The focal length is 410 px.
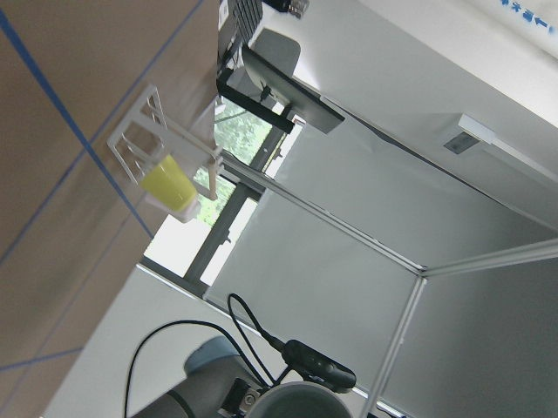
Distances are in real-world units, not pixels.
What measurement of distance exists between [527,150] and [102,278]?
8.292 ft

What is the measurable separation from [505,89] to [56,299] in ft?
7.748

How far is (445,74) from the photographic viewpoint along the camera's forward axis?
2.332 m

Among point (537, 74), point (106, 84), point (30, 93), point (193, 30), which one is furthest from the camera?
point (537, 74)

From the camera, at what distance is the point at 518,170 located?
2661mm

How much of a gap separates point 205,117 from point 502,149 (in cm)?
212.0

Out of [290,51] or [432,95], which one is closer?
[290,51]

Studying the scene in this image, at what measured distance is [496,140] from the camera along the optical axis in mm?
2538

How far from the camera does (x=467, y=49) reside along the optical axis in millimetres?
2246

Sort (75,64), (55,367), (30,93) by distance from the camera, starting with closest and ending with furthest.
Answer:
1. (30,93)
2. (75,64)
3. (55,367)

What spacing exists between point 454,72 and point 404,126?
676 mm

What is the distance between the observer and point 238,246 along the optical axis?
2754 mm

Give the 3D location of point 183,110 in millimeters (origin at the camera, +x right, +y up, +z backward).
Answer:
(-228, 241, -964)

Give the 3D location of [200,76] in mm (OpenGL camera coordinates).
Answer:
(-183, 316, -946)

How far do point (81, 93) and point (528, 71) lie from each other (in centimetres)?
247.8

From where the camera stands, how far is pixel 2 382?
0.805 metres

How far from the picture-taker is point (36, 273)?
2.282 feet

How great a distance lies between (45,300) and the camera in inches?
31.38

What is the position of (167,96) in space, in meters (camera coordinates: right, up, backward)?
(-0.227, 0.235, -0.826)

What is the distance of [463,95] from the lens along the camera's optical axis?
239.3 cm

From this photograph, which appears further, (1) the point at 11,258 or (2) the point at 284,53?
(2) the point at 284,53

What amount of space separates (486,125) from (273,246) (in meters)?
1.557

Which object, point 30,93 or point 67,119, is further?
point 67,119
